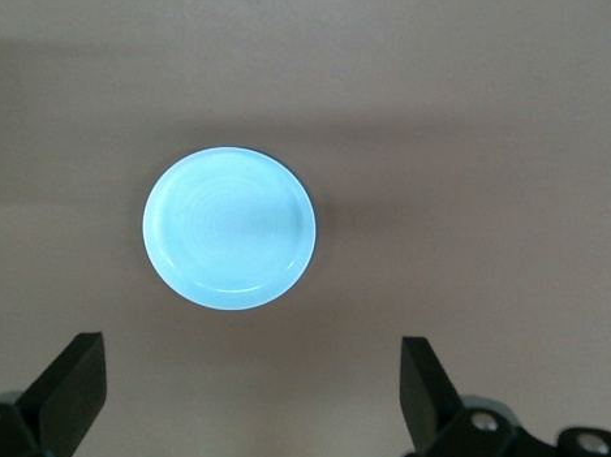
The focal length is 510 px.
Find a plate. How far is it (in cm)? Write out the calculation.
Location: (228, 215)
Edge pixels: (143, 228), (314, 228)
Span in pixels = 314 − 143 = 171 px
Real span ≈ 18.7 cm
Distance from the camera = focal length × real span ÷ span in pixels = 510 × 18.7 ÷ 171 = 55.8 cm
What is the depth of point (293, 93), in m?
0.527
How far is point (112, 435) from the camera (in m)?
0.617
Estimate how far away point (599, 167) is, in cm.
54.7
